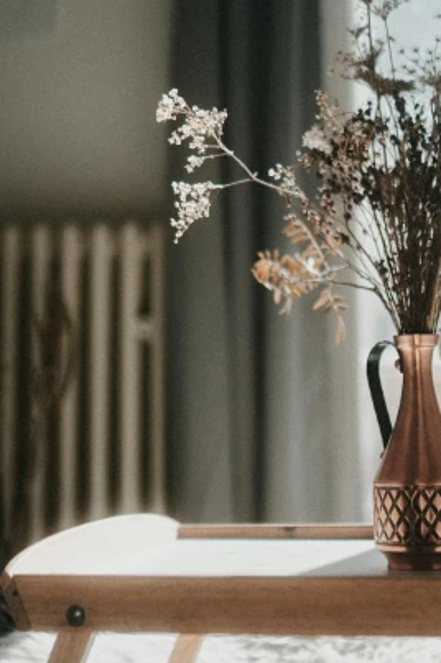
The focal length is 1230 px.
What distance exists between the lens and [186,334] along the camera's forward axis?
239 cm

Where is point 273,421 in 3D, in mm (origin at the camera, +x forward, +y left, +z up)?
(2351, -102, -170)

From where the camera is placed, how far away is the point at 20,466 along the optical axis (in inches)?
98.8

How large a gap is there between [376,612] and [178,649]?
486 mm

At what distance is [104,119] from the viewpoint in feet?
8.53

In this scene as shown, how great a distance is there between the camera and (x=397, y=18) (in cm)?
259

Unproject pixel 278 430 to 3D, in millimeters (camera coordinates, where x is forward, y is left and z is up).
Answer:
(2352, -111, -186)

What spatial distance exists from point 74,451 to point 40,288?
33cm

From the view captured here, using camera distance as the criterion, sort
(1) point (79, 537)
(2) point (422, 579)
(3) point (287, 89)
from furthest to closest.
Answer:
(3) point (287, 89) > (1) point (79, 537) > (2) point (422, 579)

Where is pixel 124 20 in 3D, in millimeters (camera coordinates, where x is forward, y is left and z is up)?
(2600, 207, 666)

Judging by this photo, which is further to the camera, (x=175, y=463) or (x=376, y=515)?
(x=175, y=463)

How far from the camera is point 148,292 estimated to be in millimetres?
2492

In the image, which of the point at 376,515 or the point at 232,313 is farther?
the point at 232,313

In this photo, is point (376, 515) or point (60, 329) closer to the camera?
point (376, 515)

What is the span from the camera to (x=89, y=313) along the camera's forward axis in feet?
8.14

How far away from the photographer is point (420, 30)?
8.45ft

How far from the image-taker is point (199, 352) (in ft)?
7.84

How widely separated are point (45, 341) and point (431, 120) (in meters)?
1.39

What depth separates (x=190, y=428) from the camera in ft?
7.82

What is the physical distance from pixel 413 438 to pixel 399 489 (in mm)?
50

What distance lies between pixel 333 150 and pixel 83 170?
1443mm

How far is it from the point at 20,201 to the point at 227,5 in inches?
24.5

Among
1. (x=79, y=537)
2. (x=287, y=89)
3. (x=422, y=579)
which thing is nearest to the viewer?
(x=422, y=579)
